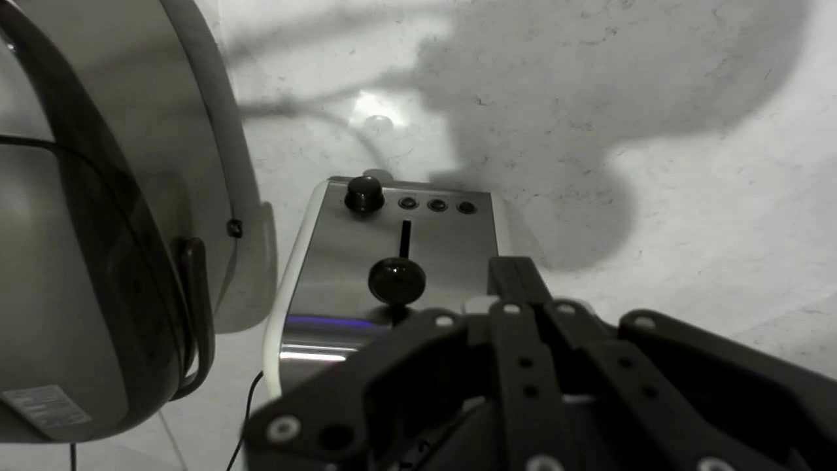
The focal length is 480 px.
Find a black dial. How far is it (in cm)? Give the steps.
Pixel: (363, 193)
Edge pixels: (345, 199), (382, 190)
Span in pixels = √((382 − 345)² + (199 − 190)²) = 38 px
Actual span ≈ 2.8 cm
Distance = focal length × actual span / span in pixels = 480 × 2.8 / 38 = 35.4 cm
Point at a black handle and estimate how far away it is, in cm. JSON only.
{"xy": [192, 313], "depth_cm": 32.2}
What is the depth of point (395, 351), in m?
0.107
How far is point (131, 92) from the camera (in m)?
0.247
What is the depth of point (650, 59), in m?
0.336
